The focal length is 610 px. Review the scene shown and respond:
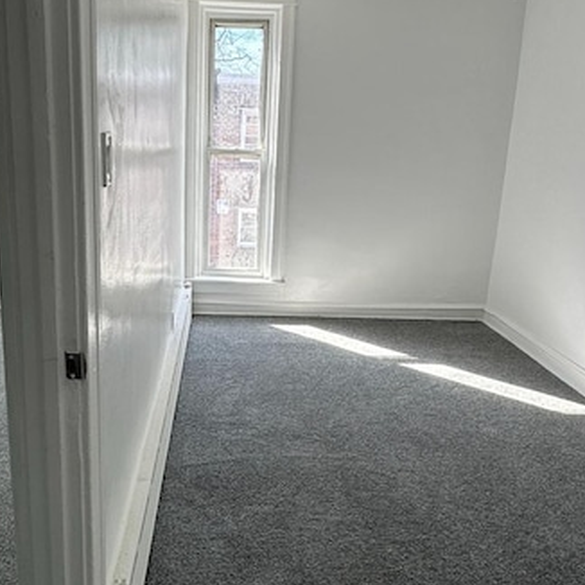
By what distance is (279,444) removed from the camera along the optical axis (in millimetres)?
2629

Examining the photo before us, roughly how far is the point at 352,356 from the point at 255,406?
0.94 metres

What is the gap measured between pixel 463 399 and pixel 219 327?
1638 millimetres

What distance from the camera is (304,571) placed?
6.23 feet

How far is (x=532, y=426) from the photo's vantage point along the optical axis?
298 cm

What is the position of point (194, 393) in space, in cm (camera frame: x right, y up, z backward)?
(-50, -50, -302)

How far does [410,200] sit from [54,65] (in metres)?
3.57

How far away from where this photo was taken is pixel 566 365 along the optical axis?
356cm

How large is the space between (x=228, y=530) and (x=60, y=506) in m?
0.99

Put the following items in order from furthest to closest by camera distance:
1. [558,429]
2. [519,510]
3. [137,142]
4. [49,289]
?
[558,429] > [519,510] > [137,142] > [49,289]

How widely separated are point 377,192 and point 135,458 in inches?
113

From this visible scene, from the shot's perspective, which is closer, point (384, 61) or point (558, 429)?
point (558, 429)

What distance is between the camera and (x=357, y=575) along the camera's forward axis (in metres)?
1.91

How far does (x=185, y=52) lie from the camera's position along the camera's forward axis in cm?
365

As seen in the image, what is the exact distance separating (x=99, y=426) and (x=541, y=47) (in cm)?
373

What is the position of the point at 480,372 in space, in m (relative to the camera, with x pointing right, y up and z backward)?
(1.04, -0.45, -3.59)

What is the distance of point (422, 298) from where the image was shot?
4.52 m

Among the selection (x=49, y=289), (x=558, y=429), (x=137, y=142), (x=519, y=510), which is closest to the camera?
(x=49, y=289)

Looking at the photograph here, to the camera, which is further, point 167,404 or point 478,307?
point 478,307

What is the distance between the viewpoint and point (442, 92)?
415 centimetres

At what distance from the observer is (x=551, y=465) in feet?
8.66

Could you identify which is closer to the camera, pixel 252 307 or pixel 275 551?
pixel 275 551

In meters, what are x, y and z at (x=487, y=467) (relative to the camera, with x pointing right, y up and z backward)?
(0.77, -0.70, -2.58)
